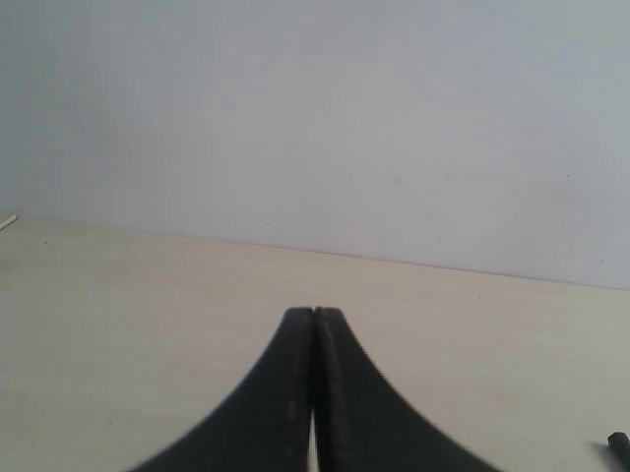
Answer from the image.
1. distance camera pixel (309, 137)
(Unit: inches)
around 24.9 inches
2. Can you tell if pixel (441, 212) is more than 50 inches away from the camera? Reply YES or NO.
NO
3. Is pixel (203, 265) nearer to the point the photo was taken from than pixel (371, 412)? Reply YES or NO.
NO
